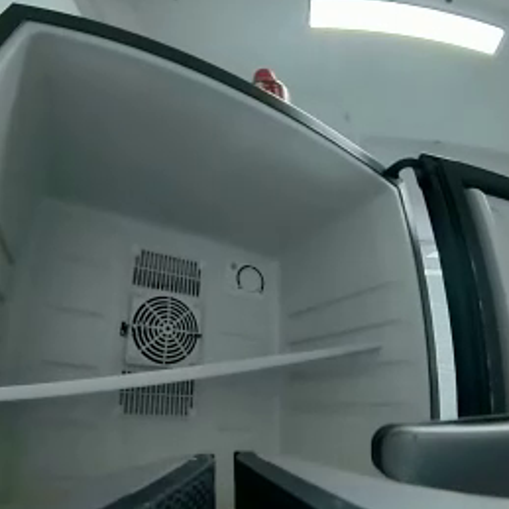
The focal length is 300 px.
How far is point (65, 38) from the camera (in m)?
0.147
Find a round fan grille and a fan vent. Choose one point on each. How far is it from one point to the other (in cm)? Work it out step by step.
Round fan grille: at (166, 329), depth ≈ 32.9 cm
Fan vent: at (158, 270), depth ≈ 33.8 cm
Gap in the image plane ≈ 6.8 cm
Depth gap = 33.8 - 32.9 = 0.9 cm
Distance = √(gap in the image plane² + depth gap²) = √(6.8² + 0.9²) = 6.9 cm
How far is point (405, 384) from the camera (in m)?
0.253
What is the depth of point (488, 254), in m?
0.216
